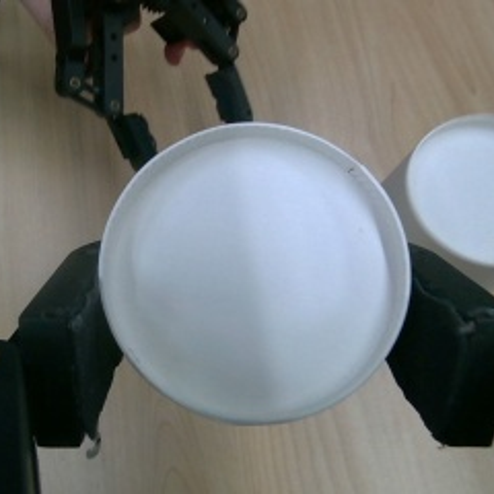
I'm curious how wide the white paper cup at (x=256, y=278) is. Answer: 5.4 centimeters wide.
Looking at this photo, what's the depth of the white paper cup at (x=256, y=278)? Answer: Roughly 8.1 centimeters.
